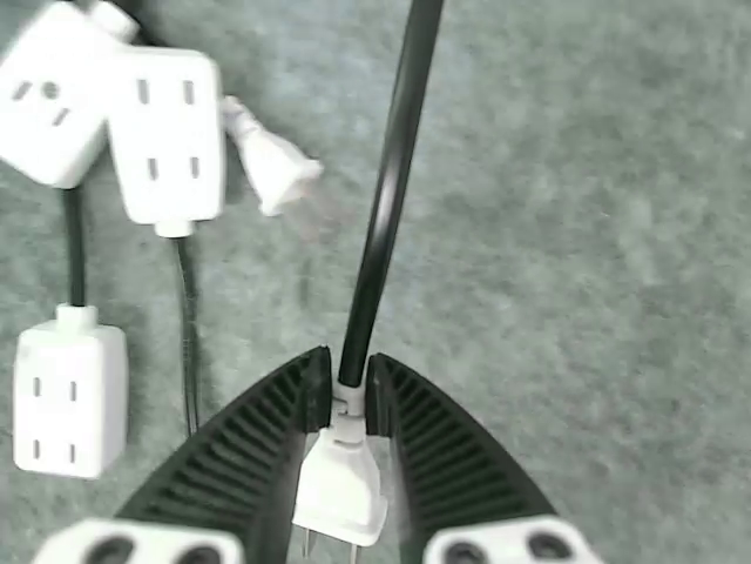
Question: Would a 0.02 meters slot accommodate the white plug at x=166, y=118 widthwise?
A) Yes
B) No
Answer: B

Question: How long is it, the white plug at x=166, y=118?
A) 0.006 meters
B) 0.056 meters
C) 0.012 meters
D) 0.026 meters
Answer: B

